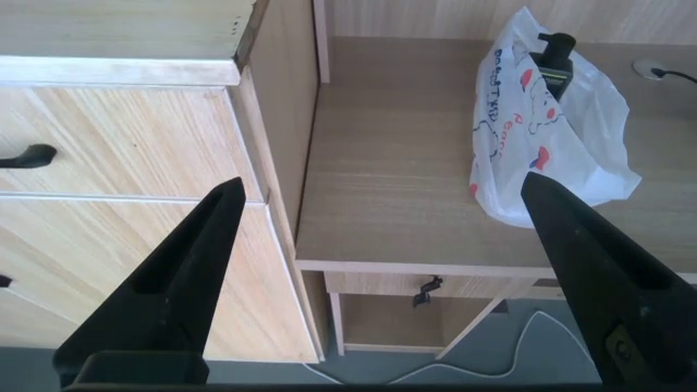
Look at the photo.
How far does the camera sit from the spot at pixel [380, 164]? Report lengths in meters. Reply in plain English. The distance from the camera to the spot at pixel [380, 164] is 0.497 metres.
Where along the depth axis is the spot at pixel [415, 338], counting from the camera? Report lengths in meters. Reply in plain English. The depth of the spot at pixel [415, 338] is 0.897 metres.
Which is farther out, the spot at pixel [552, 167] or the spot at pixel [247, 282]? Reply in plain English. Of the spot at pixel [552, 167] and the spot at pixel [247, 282], the more distant from the viewpoint is the spot at pixel [247, 282].
